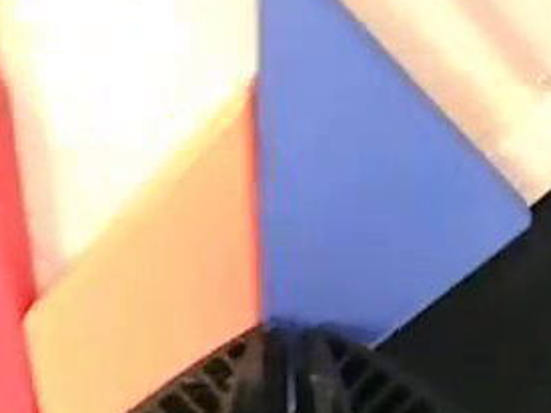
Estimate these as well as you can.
What's the distance from my viewpoint to the dark blue triangle @ (357, 167)?
A. 122 millimetres
B. 189 millimetres
A.
Range to the spot at (379, 147)?
A. 30 millimetres
B. 121 millimetres
C. 240 millimetres
D. 61 millimetres
B.
Pick the nearer of the spot at (235, 365) and the spot at (547, 401).
A. the spot at (235, 365)
B. the spot at (547, 401)
A.
Q: distance between the spot at (235, 365) and the dark blue triangle @ (357, 167)?
A. 65 millimetres
B. 31 millimetres
B.
Roughly how far is the spot at (379, 147) from the spot at (3, 329) in the actual scene?
A. 42 millimetres
B. 63 millimetres
B.
So how far is the spot at (163, 17) from the spot at (415, 227)?
A. 85 millimetres
B. 44 millimetres
B.
Can you tell how far the spot at (3, 329) is from the camera?
A. 68 millimetres
B. 139 millimetres
B.
